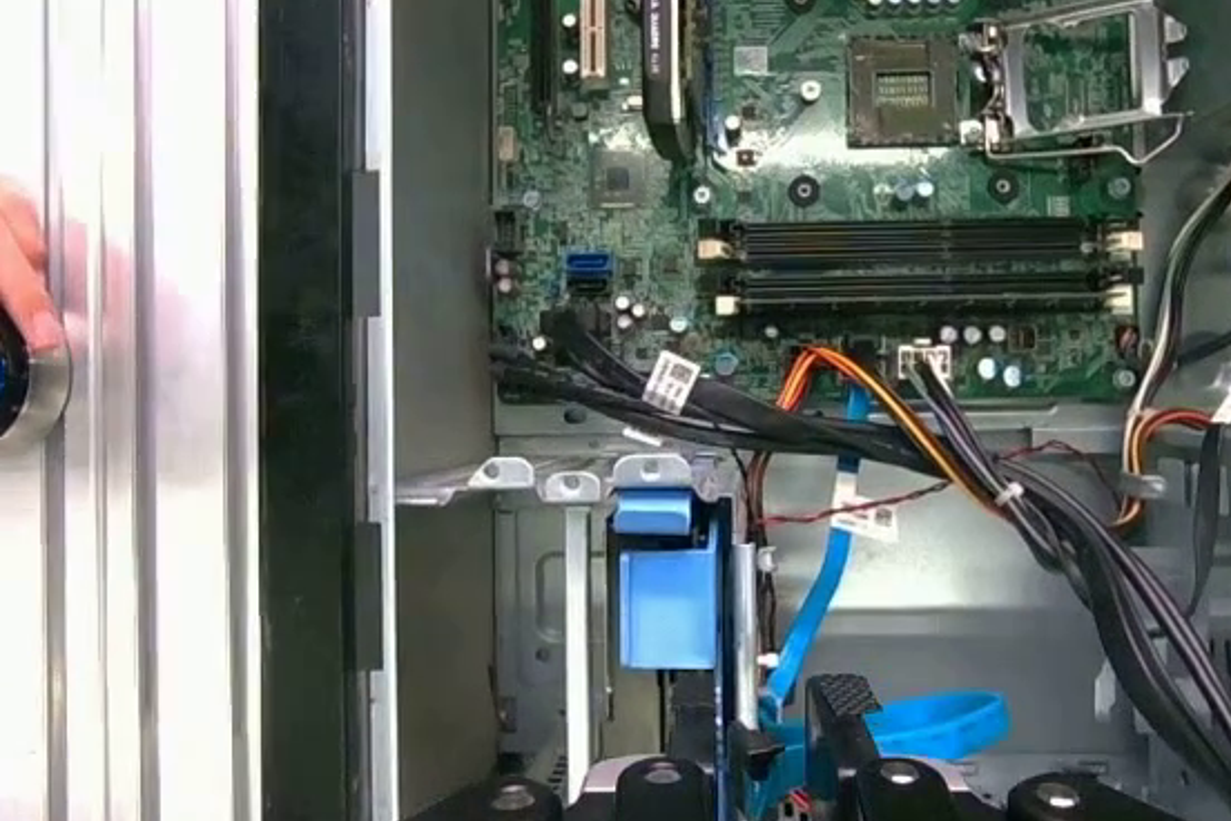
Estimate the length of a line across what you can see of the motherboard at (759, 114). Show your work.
Physical size ≈ 22.6 cm
Endpoints: (498, 114), (1093, 114)
Size in pixels = 1093 - 498 = 595 px
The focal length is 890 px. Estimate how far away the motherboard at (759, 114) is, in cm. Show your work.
Distance = focal length * physical size / size in pixels = 890 * 22.6 / 595 = 33.8 cm
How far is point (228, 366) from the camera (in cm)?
36.8
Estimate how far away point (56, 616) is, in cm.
36.9
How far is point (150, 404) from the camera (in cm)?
36.9
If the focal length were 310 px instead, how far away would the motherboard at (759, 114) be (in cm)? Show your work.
Distance = focal length * physical size / size in pixels = 310 * 22.6 / 595 = 11.8 cm
